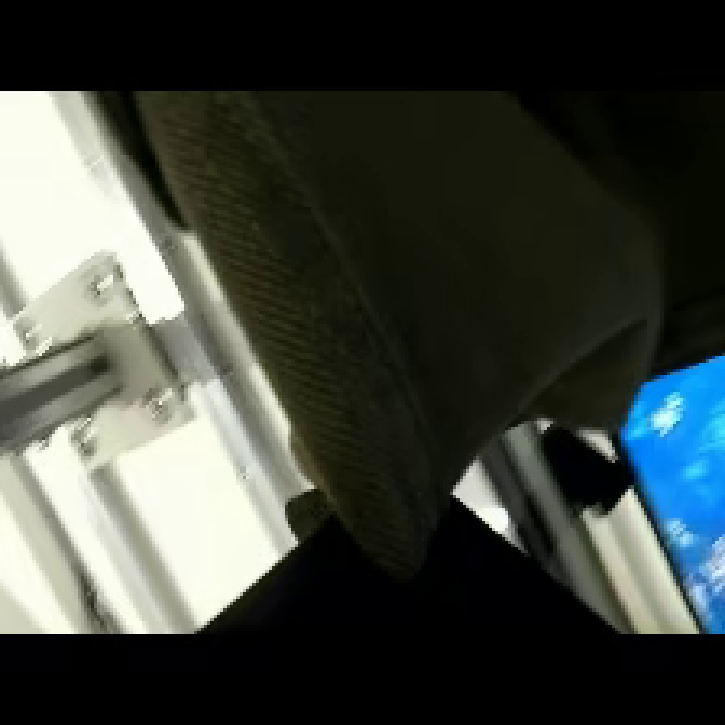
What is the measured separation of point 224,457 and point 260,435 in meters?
0.030

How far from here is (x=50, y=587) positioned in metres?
0.545

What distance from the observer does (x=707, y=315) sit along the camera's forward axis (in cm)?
29.7

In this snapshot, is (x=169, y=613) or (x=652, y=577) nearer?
(x=652, y=577)

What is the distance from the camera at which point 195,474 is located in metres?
0.441

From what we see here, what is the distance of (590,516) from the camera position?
35.1 cm

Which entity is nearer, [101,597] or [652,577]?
[652,577]

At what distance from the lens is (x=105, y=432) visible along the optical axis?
1.433 feet

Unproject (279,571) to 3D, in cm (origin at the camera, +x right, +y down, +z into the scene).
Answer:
(-0.6, 2.7, 11.7)

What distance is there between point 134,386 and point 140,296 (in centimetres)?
5.2

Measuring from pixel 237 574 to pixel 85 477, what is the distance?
4.65 inches

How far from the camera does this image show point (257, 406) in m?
0.401

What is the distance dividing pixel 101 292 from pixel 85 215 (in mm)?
42

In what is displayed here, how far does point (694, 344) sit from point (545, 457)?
0.082m

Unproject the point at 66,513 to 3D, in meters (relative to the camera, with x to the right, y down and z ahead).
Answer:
(-0.169, 0.075, 0.504)

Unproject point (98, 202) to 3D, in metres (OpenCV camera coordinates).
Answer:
(-0.113, -0.105, 0.389)

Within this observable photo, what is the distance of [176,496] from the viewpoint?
1.496 ft

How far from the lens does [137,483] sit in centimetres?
46.5

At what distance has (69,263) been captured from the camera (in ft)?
1.352

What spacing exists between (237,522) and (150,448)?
0.227ft
